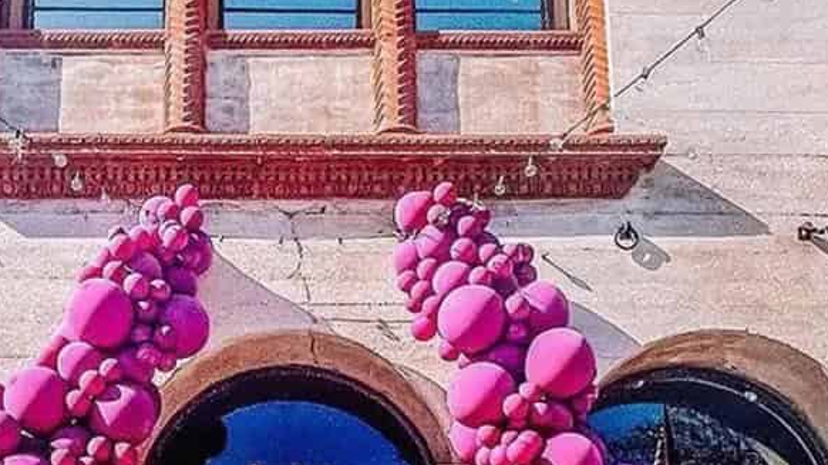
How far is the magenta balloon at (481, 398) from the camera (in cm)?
618.0
